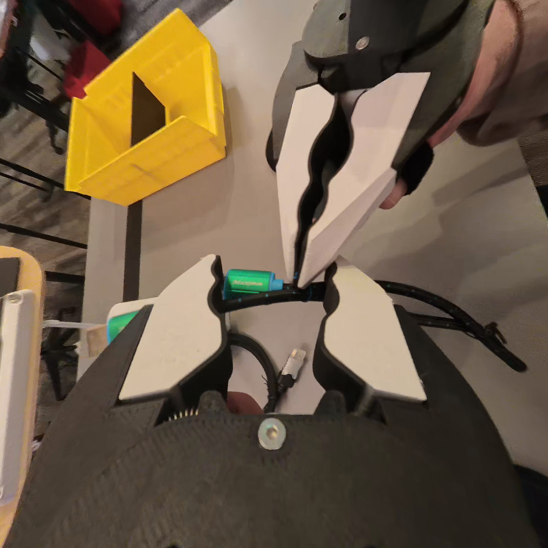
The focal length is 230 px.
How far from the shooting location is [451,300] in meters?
0.24

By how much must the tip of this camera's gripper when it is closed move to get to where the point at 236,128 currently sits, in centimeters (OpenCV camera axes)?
(-6.7, -24.5, 26.3)

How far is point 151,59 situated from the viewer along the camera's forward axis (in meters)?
0.41

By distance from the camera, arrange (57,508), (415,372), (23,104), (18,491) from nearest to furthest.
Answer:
(57,508)
(415,372)
(18,491)
(23,104)

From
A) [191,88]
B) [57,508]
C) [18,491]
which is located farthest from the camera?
[191,88]

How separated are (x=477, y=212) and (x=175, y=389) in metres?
0.32

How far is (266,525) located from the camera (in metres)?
0.04

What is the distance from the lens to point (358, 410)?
2.56 inches

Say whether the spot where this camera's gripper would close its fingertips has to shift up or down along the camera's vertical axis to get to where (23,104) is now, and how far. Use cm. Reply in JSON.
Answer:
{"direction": "up", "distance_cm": 122.4}

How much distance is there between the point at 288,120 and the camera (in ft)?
0.40

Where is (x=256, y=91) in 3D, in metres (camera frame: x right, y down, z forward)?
(-0.030, -0.316, 0.399)

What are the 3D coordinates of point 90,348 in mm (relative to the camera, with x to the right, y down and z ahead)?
(-381, 154, 479)

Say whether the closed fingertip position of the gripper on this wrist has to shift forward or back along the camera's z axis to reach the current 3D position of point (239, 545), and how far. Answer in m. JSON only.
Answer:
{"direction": "back", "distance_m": 0.106}

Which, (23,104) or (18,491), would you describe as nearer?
(18,491)

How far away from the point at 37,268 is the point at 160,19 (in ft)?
9.48

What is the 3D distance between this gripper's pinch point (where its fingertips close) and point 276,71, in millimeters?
411

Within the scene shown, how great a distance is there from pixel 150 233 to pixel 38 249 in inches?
108.89

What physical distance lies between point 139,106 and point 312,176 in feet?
1.57

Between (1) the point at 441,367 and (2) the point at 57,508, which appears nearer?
(2) the point at 57,508

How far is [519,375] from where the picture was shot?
209 mm

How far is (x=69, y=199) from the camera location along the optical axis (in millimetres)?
2165

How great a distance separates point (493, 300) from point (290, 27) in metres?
0.51

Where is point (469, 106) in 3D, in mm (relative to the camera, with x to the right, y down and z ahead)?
(110, -94, 129)

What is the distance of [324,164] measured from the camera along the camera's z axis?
12.7cm

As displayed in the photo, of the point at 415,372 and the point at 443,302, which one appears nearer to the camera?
the point at 415,372

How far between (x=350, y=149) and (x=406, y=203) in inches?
8.24

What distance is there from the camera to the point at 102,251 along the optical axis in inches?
20.37
